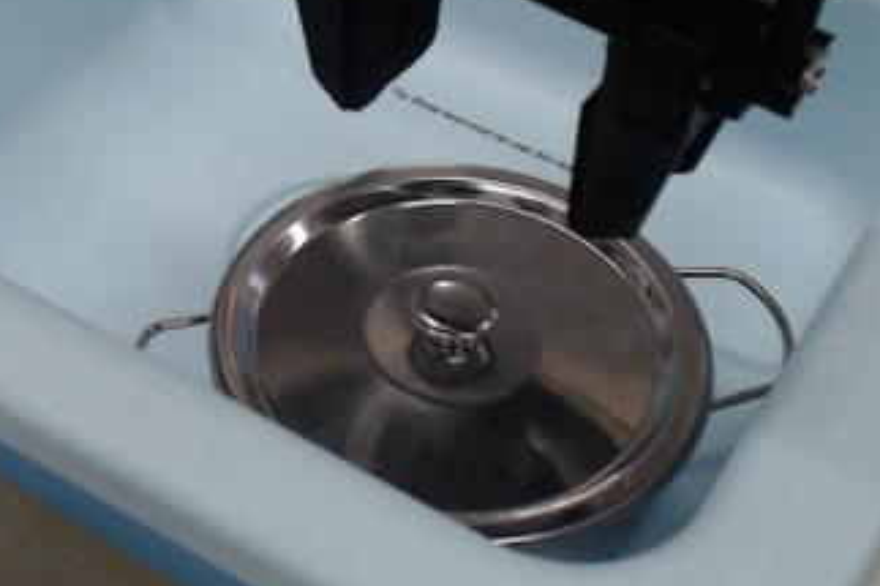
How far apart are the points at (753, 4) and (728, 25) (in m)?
0.008
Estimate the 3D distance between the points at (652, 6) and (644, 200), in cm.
3.4
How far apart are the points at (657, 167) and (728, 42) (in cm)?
2.4
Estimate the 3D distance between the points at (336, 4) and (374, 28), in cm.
1.4
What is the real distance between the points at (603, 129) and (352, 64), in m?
0.054
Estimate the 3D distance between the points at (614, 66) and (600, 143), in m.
0.017
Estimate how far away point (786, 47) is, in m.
0.241
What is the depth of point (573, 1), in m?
0.261
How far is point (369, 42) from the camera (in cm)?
29.8
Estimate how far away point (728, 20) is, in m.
0.241
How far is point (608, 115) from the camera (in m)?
0.257
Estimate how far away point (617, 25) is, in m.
0.258
